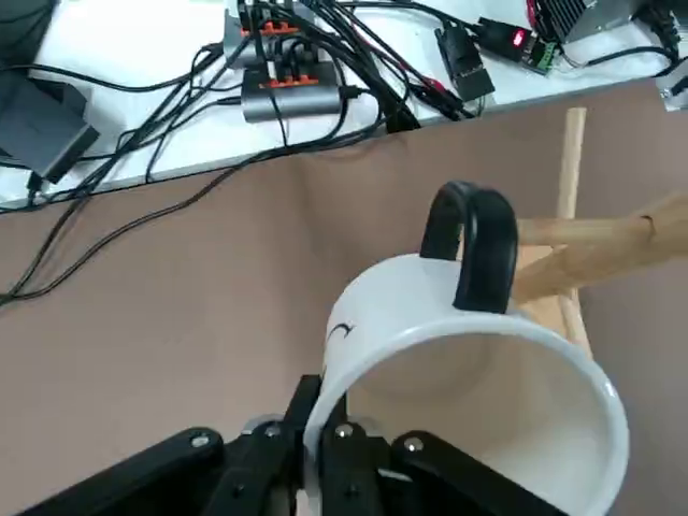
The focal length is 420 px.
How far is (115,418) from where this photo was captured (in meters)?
0.357

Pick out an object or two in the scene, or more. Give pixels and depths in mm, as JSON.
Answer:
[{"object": "mug", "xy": [463, 356], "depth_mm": 184}, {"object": "power strip", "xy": [306, 92], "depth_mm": 393}, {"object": "wooden peg", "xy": [579, 239], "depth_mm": 184}]

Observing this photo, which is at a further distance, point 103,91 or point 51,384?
point 103,91

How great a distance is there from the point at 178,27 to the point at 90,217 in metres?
0.220

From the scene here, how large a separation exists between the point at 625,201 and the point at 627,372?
15.8cm

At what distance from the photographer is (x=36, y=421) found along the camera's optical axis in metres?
0.357

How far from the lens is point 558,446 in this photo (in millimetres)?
144

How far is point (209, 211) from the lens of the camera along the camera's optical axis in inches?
15.56

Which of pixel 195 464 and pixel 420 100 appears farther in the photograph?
pixel 420 100

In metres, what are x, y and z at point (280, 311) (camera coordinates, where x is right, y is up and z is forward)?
(-0.059, -0.042, 0.375)

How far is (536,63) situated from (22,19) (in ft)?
1.735

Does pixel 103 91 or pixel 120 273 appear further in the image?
pixel 103 91

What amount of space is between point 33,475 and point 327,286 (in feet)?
0.962

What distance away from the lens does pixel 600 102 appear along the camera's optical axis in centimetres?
41.3

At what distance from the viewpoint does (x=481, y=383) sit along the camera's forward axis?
180mm

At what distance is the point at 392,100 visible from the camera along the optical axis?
39.6 centimetres

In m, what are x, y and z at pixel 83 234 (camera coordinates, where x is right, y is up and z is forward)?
(-0.249, 0.028, 0.392)

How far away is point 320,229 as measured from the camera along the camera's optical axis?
1.281ft
